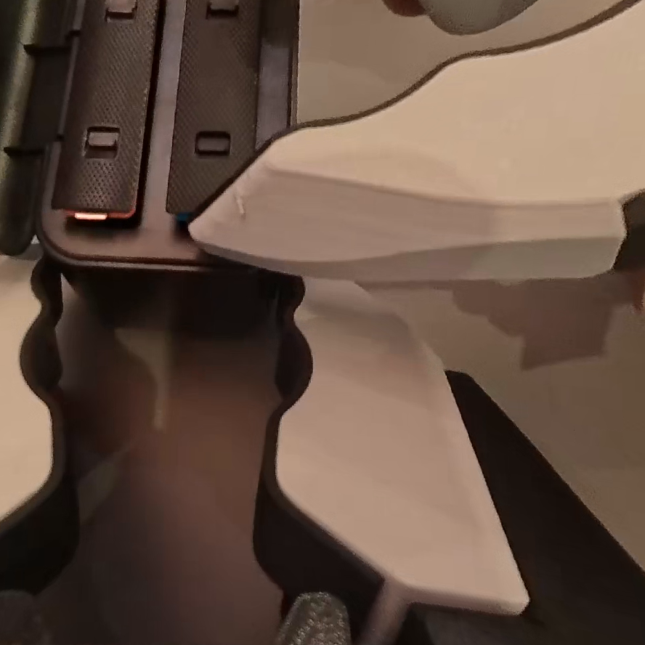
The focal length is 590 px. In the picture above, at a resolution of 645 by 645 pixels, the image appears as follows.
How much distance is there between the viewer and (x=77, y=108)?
96 mm

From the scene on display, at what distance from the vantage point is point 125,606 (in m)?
0.126

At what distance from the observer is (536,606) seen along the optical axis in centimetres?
7.0

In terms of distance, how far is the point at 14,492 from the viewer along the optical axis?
0.211ft

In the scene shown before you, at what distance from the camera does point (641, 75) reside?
2.76 inches

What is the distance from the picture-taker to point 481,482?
0.082 meters

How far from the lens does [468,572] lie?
0.071m

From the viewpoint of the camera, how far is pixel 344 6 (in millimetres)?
181
